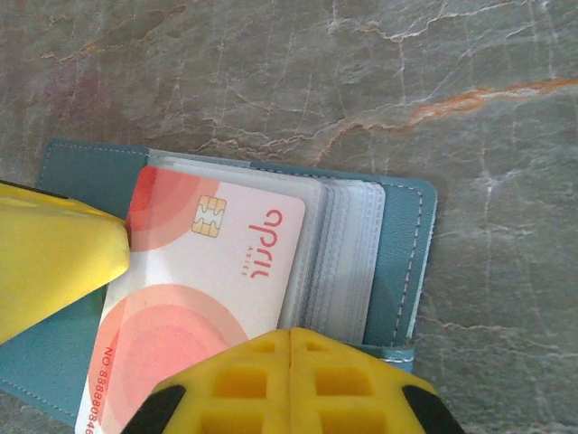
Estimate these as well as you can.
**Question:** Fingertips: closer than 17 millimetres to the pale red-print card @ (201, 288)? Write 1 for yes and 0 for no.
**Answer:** 0

